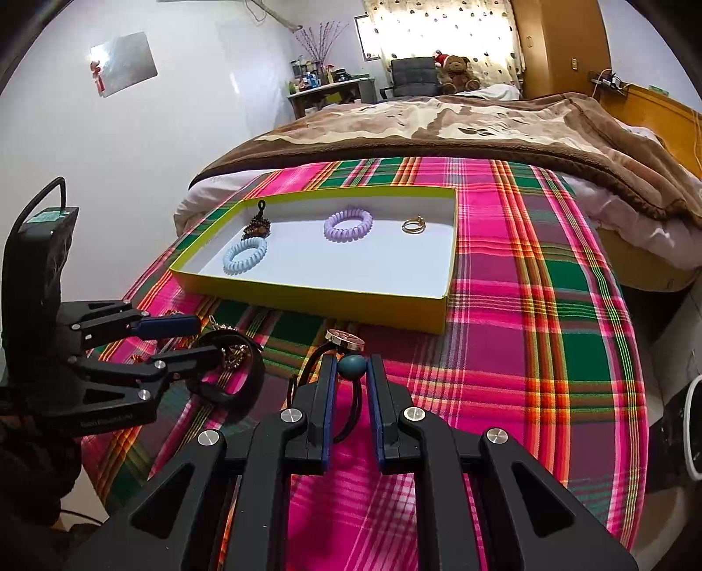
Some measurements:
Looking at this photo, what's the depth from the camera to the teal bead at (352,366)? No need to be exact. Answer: 0.11 meters
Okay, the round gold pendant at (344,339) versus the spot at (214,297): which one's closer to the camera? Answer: The round gold pendant at (344,339)
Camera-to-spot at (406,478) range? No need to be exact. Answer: 0.11 meters
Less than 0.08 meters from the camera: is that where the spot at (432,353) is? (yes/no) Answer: No
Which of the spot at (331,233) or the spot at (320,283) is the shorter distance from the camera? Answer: The spot at (320,283)
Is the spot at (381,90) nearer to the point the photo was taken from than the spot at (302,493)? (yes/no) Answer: No
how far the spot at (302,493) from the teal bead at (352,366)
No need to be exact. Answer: 0.08 meters
